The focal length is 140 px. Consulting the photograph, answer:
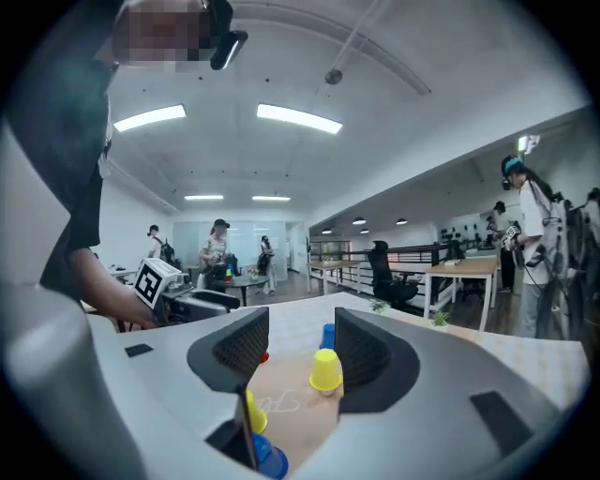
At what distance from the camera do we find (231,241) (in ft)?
15.812

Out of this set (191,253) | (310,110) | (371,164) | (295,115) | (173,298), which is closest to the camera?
(173,298)

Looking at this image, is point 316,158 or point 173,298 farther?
point 316,158

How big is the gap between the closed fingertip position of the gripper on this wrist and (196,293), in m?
0.257

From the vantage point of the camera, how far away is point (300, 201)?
5763 millimetres

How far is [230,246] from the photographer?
4790 mm

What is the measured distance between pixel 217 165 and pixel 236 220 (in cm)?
202.6

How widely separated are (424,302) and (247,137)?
4.781 metres

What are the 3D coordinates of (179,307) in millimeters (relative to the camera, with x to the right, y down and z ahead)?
(-203, 114, 180)

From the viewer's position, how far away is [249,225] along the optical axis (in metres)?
5.102

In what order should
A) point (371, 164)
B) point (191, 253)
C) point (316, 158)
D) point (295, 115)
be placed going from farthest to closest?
point (191, 253)
point (316, 158)
point (371, 164)
point (295, 115)

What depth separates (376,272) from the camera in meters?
1.820

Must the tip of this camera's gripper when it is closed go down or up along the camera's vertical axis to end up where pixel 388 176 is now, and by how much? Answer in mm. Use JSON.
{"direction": "up", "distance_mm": 1255}

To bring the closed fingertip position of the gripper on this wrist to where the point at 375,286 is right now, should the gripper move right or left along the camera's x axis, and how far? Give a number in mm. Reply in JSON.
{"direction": "right", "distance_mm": 1044}

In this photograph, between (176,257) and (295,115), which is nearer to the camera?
(295,115)

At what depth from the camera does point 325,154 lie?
137.18 inches

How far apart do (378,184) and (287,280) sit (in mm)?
4270

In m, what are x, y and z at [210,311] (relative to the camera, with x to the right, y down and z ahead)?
(-0.144, 0.115, 0.190)

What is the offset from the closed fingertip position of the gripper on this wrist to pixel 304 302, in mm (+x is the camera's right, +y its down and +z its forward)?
(27, 334, 726)

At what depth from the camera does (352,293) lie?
2.976 meters

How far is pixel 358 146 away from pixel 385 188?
142.3 cm

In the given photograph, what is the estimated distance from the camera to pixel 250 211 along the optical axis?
16.806ft

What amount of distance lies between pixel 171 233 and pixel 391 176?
6.604 metres

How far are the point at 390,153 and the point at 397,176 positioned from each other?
0.526 metres

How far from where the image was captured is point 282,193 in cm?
535.7

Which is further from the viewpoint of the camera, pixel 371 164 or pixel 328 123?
pixel 371 164

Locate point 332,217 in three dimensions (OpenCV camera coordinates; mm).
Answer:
(993, -716, 4390)
